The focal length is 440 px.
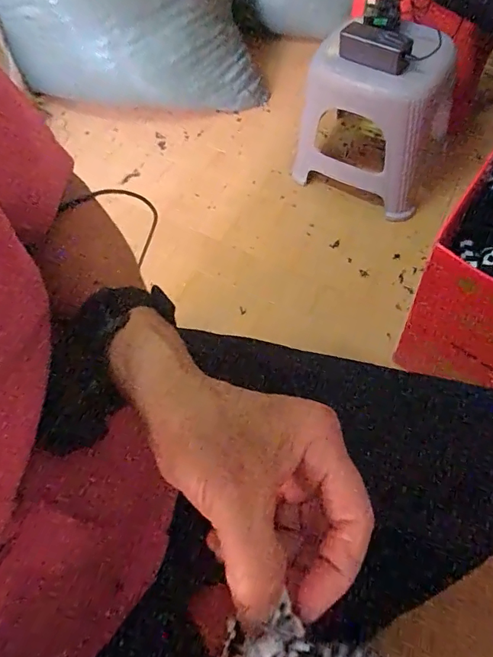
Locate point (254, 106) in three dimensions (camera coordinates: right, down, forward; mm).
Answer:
(23, -644, 1196)

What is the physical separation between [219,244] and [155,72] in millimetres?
494

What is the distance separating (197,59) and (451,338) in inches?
38.31

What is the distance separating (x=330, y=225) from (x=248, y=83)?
53.4 cm

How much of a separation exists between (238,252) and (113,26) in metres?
0.624

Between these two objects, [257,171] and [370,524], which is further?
[257,171]

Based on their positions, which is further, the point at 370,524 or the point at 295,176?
the point at 295,176

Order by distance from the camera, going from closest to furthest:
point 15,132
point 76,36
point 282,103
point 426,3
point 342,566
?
point 342,566
point 15,132
point 426,3
point 76,36
point 282,103

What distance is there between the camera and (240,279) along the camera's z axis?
3.185 feet

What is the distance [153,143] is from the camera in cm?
118.6

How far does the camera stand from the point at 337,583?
0.199m

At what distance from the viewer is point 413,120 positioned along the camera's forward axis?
75.2 centimetres

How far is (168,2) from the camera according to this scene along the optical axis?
98.4 centimetres

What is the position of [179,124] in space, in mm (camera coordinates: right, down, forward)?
(-187, -575, 1184)

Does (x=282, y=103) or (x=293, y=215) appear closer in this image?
(x=293, y=215)

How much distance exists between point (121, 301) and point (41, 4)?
42.95 inches

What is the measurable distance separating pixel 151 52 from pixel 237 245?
0.550 metres

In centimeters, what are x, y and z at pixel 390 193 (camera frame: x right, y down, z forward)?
(31.2, -29.4, 89.6)

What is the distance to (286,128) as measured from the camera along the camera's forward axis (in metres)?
1.136

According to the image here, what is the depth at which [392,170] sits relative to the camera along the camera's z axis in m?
0.857

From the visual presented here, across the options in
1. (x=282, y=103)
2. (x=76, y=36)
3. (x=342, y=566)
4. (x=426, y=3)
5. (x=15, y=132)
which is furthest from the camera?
(x=282, y=103)

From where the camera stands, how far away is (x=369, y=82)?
0.749 meters

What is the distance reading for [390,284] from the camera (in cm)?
89.0
